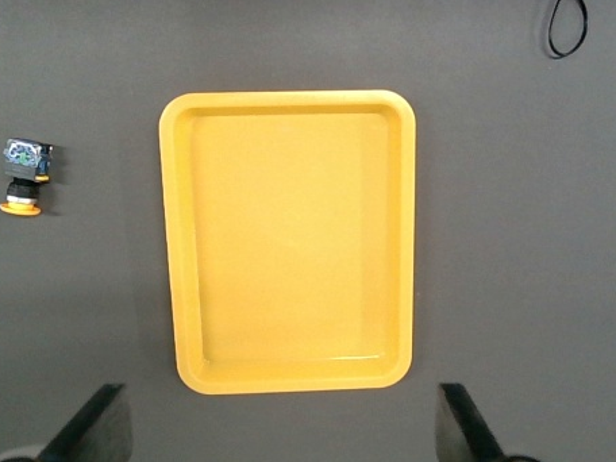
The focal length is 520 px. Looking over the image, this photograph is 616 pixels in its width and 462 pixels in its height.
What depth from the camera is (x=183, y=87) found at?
21.84 inches

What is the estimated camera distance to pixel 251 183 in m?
0.575

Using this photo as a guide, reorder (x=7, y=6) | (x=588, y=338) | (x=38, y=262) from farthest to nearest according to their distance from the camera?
(x=588, y=338) > (x=38, y=262) > (x=7, y=6)

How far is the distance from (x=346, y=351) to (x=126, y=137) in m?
0.350

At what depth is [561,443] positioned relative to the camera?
25.98 inches

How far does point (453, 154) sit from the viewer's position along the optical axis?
1.902 feet

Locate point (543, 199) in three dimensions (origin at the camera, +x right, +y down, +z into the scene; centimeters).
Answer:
(26.9, -3.6, 59.4)

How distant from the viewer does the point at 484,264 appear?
1.993ft

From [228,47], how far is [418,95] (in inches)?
8.24

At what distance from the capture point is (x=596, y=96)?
57.2 centimetres

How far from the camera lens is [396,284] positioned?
0.591 meters

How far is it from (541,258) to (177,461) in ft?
1.644

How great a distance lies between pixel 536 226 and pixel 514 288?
0.254 feet

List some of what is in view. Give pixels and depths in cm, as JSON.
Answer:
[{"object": "yellow tray", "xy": [289, 242], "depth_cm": 59.1}]

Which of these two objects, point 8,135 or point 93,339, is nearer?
point 8,135

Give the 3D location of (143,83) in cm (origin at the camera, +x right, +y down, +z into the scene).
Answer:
(-17.5, -15.8, 55.3)

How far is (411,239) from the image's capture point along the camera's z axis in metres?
0.570
